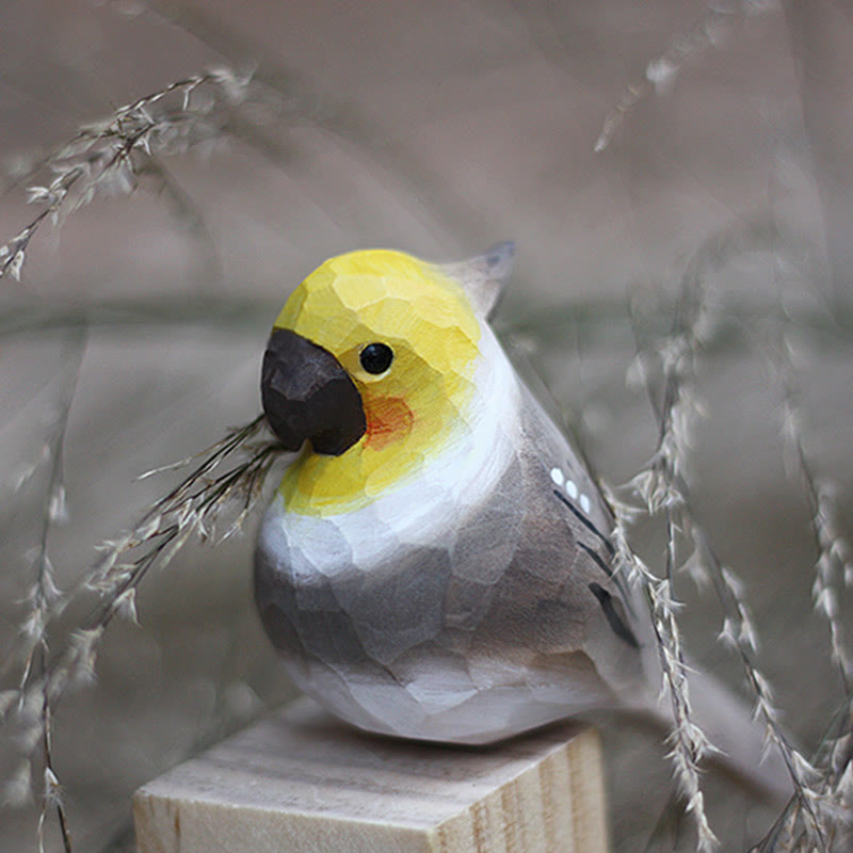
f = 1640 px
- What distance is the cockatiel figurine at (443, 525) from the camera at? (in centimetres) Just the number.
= 21.7
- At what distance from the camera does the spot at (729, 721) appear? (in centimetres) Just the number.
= 24.7
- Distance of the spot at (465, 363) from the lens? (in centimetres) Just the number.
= 22.5
